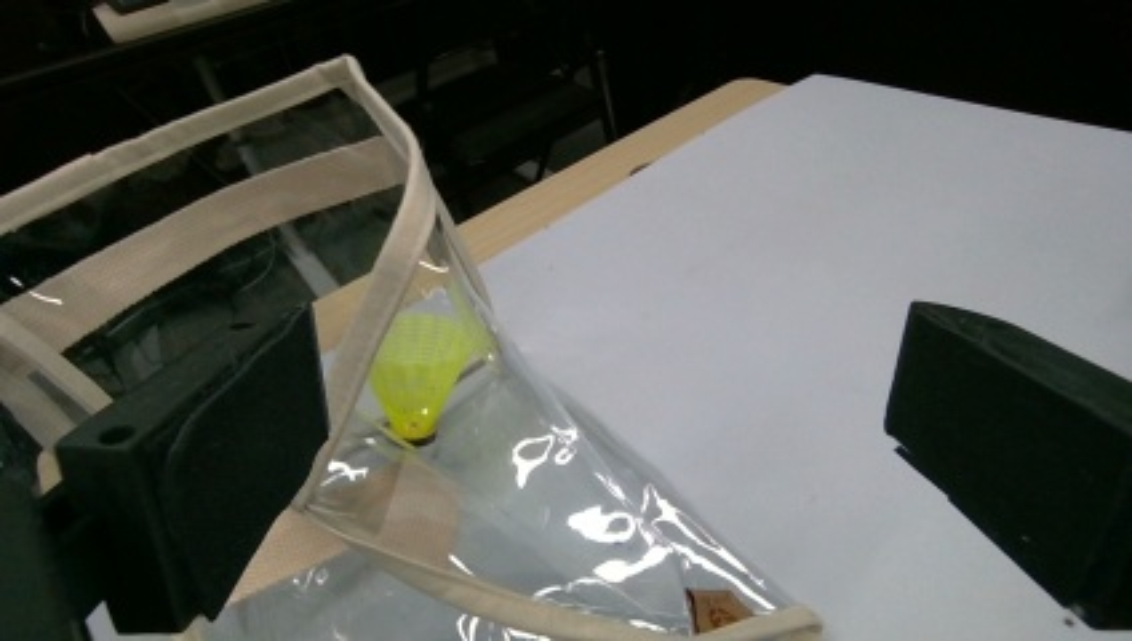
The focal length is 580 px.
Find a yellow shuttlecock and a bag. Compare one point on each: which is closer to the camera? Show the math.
Yellow shuttlecock: pixel (431, 340), depth ≈ 32.3 cm
Bag: pixel (481, 524), depth ≈ 29.2 cm
Compare the depths: 29.2 < 32.3
Closer: bag
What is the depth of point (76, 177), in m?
0.230
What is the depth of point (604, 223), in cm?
49.0
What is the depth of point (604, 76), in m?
1.365
